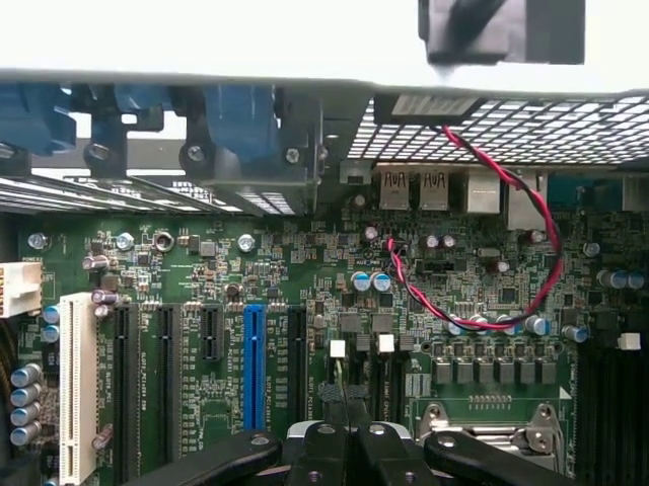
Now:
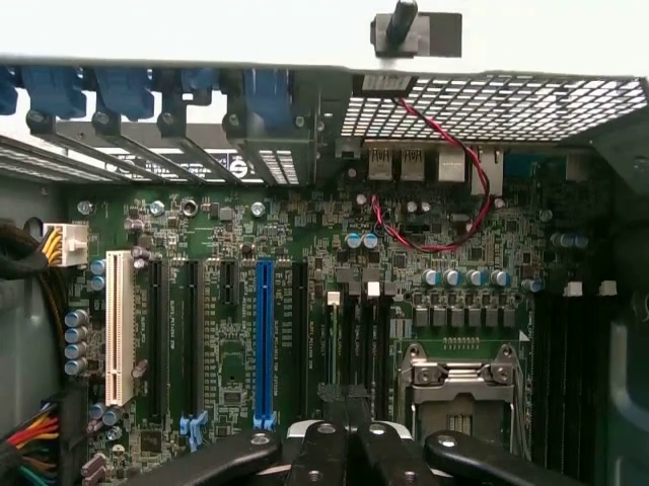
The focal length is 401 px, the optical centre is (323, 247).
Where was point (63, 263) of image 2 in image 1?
[5, 313]
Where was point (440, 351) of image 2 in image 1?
[465, 412]
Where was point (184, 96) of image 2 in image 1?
[123, 118]
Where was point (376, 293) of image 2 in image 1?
[390, 348]
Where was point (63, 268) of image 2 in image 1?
[6, 319]
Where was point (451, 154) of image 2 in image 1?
[484, 180]
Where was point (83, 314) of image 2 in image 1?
[36, 369]
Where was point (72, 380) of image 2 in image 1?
[22, 449]
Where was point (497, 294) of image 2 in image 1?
[533, 343]
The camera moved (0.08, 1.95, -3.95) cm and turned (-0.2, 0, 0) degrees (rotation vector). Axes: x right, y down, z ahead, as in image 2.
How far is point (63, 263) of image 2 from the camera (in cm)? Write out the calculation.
Same point in image 1: (5, 313)
Lens distortion: small
With the camera's turn undone = (5, 313) rotated by (0.2, 0, 0) degrees = (5, 312)
Parallax in x = 5 - 63 = -58 px
Pixels from centre = 5 - 323 = -318 px
Depth = (focal length * move right - pixels from centre * move ahead) / parallax = (401 * 0.08 - (-318) * (-3.95)) / (-58) = (32.08 - 1256.1) / (-58) = -1224.02 / (-58) = 21.1 cm
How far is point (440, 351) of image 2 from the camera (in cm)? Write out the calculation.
Same point in image 1: (465, 412)
Lens distortion: small
With the camera's turn undone = (465, 412) rotated by (0.2, 0, 0) degrees = (465, 410)
Parallax in y = 410 - 351 = 59 px
Pixels from centre = 410 - 247 = 163 px
Depth = (focal length * move down - pixels from centre * move ahead) / parallax = (401 * 1.95 - 163 * (-3.95)) / 59 = (781.95 - (-643.85)) / 59 = 1425.8 / 59 = 24.2 cm
